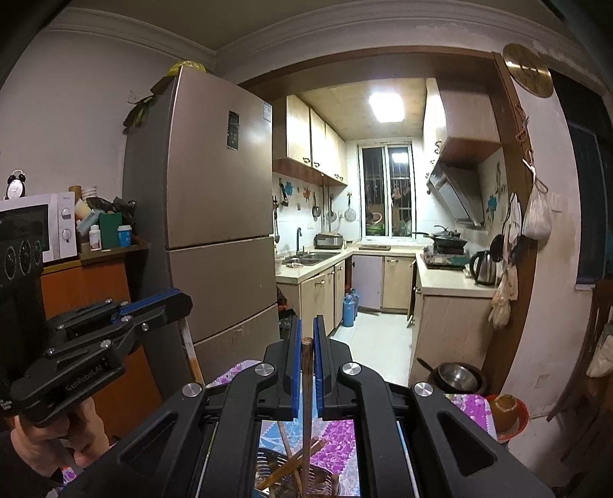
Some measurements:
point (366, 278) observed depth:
2791 mm
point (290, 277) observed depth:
1632 mm
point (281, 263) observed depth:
2055 mm
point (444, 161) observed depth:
1530 mm
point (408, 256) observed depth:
2508 mm
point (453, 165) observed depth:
1548 mm
